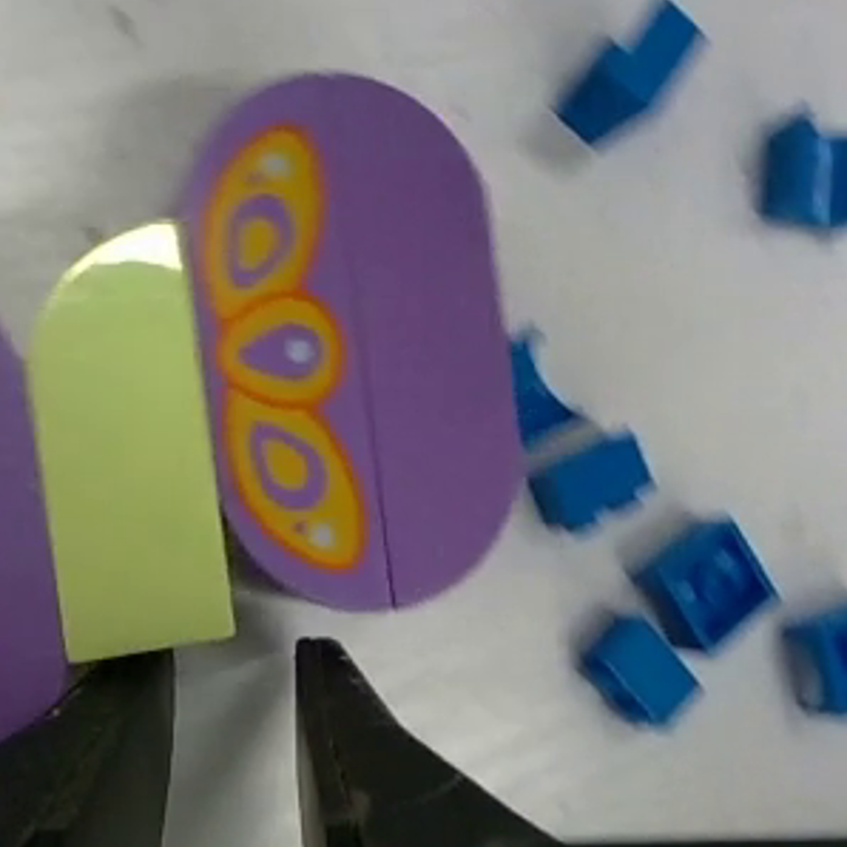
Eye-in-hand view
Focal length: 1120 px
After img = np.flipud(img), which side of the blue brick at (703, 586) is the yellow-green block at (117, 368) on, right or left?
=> left
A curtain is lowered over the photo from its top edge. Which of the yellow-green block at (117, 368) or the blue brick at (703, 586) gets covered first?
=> the yellow-green block
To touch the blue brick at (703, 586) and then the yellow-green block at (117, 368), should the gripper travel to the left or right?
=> left
